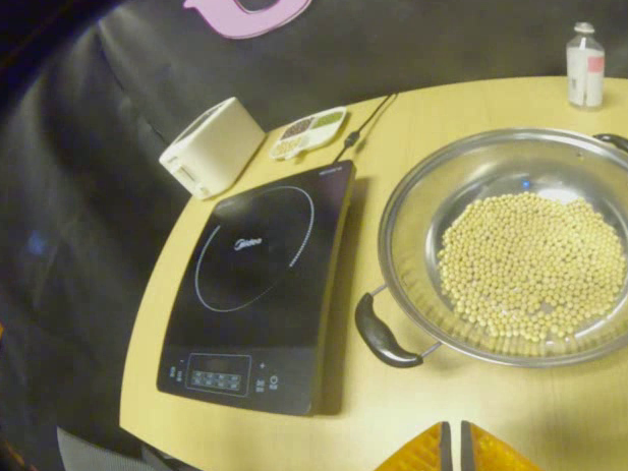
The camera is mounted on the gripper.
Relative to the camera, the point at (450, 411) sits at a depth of 0.223 meters.
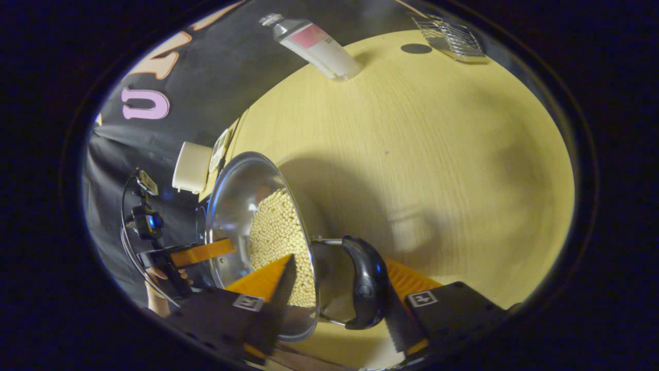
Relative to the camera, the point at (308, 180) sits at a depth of 0.221 meters.
